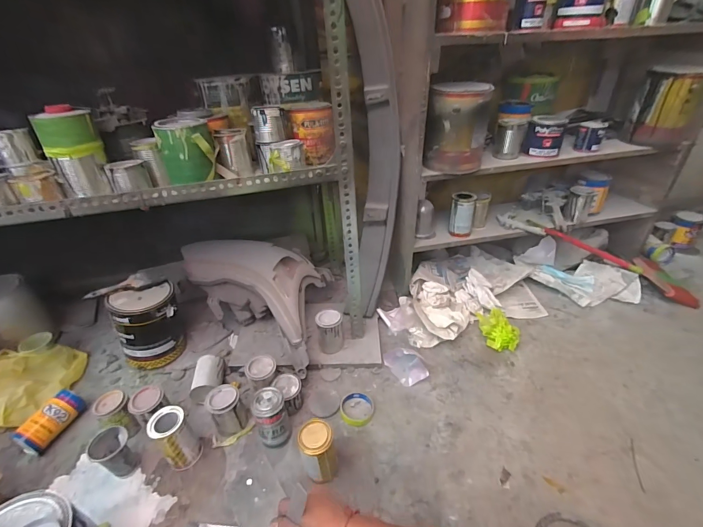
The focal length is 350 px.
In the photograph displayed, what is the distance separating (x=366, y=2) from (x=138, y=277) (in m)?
1.029

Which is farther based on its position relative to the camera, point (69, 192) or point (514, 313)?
point (514, 313)

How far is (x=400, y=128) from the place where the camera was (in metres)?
1.014

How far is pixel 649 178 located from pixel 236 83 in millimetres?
1421

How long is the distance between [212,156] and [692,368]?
1.398 meters

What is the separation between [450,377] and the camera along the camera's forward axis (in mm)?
962

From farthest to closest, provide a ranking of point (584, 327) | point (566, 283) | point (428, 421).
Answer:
point (566, 283) > point (584, 327) > point (428, 421)

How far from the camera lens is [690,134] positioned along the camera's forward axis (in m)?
1.107

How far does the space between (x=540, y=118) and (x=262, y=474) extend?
4.043ft

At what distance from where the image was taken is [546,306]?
1185 millimetres

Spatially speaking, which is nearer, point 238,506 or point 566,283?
point 238,506

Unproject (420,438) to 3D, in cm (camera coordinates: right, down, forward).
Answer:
(16.0, 40.3, 80.7)

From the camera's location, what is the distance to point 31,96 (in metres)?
1.067

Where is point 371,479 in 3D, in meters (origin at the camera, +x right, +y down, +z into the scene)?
(0.042, 0.456, 0.738)

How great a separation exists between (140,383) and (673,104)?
68.46 inches

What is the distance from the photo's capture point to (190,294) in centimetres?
115.1

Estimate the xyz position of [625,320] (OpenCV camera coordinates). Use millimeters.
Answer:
(877, 183, 1119)

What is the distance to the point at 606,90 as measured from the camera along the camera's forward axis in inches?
52.97

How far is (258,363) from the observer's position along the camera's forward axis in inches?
34.89

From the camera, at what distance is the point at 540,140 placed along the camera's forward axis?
102.4 cm

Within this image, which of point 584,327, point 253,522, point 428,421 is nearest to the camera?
point 253,522

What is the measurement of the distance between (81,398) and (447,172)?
113.8 centimetres

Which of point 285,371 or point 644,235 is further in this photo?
point 644,235
